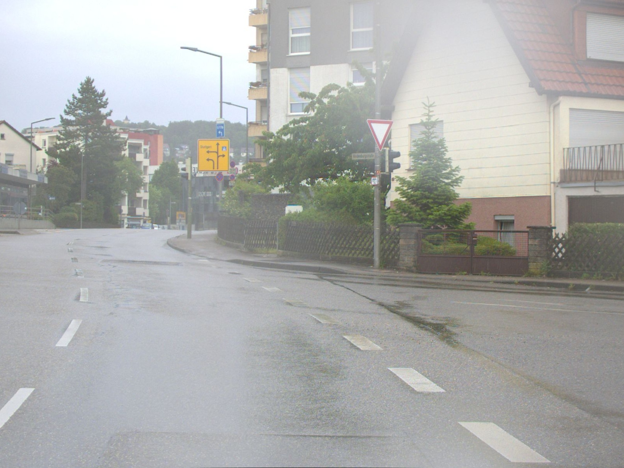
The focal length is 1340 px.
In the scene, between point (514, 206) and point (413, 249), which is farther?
point (514, 206)

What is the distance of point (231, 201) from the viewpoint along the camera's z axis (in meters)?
53.6

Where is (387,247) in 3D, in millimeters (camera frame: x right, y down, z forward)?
(1776, 329, 31645)

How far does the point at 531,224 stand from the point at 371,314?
15.9 m

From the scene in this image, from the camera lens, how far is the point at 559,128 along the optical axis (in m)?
32.8

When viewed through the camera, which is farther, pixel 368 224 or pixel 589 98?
pixel 368 224

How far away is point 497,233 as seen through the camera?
3490 cm

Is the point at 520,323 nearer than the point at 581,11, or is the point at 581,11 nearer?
the point at 520,323

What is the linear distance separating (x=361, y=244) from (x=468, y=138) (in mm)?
5128

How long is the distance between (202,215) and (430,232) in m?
21.4

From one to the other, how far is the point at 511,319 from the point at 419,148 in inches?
808

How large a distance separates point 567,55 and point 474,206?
4777mm

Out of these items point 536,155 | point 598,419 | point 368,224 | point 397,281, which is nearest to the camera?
point 598,419

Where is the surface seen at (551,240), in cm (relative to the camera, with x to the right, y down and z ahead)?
(516, 14, 2881)

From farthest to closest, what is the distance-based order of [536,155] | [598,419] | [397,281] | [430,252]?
[536,155]
[430,252]
[397,281]
[598,419]

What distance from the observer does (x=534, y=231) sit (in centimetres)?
2925

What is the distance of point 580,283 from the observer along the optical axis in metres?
26.5

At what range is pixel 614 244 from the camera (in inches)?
1129

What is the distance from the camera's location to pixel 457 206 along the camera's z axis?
32.0 meters

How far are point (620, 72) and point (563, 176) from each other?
332cm

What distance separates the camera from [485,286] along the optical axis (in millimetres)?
26126

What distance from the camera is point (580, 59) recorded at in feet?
110

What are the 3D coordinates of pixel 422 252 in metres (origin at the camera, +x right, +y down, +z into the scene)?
(2.56, 0.43, 31.14)
